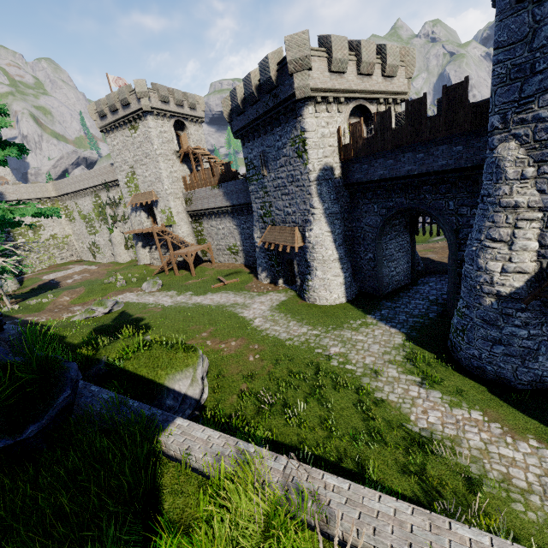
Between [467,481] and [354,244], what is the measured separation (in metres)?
16.0

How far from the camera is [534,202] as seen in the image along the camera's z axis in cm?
940

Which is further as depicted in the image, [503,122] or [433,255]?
[433,255]

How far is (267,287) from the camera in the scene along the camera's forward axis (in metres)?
26.5

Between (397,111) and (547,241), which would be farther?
(397,111)

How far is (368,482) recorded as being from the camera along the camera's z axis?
814 centimetres

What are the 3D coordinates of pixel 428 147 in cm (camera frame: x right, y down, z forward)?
(816, -667, 1446)

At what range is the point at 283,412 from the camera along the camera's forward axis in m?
11.4

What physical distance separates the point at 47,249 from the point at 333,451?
64945 mm

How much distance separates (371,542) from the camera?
318cm

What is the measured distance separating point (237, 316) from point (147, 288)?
52.1 feet

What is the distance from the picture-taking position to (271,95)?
19.0 metres

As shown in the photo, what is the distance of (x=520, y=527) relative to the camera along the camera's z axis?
265 inches

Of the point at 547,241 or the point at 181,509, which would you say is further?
the point at 547,241

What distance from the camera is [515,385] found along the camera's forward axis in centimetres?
1075

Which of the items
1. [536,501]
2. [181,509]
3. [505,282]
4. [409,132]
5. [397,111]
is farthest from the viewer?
[397,111]

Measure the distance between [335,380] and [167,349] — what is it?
750 cm

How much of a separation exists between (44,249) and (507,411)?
226 feet

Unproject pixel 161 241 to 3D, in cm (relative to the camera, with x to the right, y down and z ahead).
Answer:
(-1671, -476, 4066)

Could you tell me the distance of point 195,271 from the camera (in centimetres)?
3584

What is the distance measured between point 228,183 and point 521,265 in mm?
27524

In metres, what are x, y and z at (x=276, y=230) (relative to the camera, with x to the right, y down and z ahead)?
(0.19, -3.77, 23.89)

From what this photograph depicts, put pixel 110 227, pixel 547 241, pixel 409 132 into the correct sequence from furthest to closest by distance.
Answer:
1. pixel 110 227
2. pixel 409 132
3. pixel 547 241
